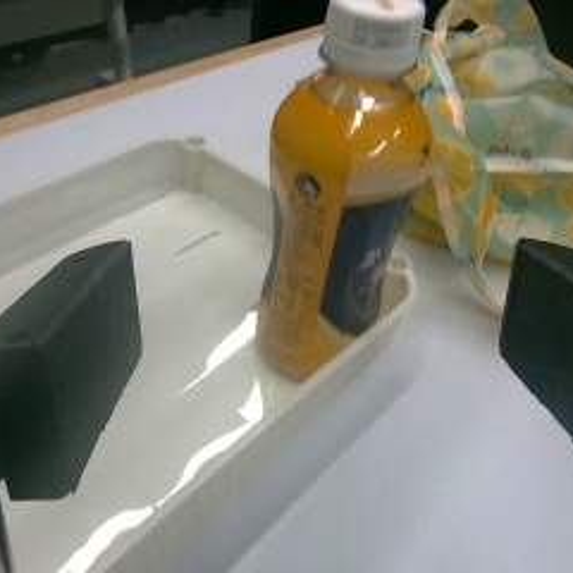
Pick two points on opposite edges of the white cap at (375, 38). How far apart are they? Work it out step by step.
Actual span ≈ 2.9 cm
Edges: (323, 38), (419, 38)
Span in pixels = 419 - 323 = 96 px
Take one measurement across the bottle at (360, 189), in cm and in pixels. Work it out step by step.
Actual span ≈ 5.0 cm
Edges: (272, 183), (410, 193)
Span in pixels = sqrt((410 - 272)^2 + (193 - 183)^2) = 138 px
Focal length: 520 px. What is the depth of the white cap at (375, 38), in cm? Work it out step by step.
Distance from the camera = focal length * actual span / span in pixels = 520 * 2.9 / 96 = 15.7 cm
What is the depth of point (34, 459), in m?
0.073
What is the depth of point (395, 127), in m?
0.169
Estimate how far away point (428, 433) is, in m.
0.243
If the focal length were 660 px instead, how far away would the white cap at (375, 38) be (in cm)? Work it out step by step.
Distance from the camera = focal length * actual span / span in pixels = 660 * 2.9 / 96 = 19.9 cm
